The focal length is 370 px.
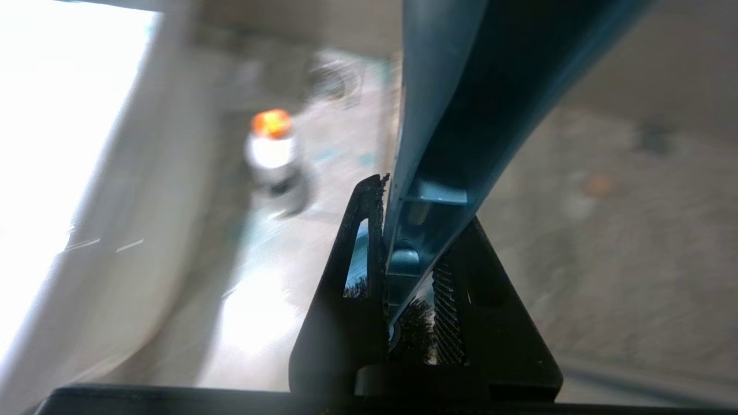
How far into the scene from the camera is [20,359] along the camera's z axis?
0.759 feet

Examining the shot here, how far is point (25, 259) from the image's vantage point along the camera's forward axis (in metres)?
0.24

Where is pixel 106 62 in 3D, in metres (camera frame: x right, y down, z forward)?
(-0.184, -0.102, 0.257)

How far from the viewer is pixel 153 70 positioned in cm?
28.9

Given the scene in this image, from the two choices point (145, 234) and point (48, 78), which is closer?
point (48, 78)

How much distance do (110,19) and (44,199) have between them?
0.435 feet

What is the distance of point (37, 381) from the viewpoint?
9.94 inches

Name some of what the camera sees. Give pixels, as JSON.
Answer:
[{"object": "cleaner", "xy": [271, 144]}, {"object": "slate-blue handle", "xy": [462, 87]}]

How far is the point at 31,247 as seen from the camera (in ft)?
0.78

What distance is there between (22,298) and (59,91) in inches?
5.40

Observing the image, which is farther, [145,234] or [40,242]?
[145,234]

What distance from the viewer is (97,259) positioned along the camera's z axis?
28.0 centimetres

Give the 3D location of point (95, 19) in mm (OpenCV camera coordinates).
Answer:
(-192, -133, 257)

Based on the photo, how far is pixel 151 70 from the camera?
0.29 m

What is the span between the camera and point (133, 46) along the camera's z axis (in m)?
0.26

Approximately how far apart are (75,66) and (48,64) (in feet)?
0.05

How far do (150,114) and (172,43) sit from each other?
64 millimetres
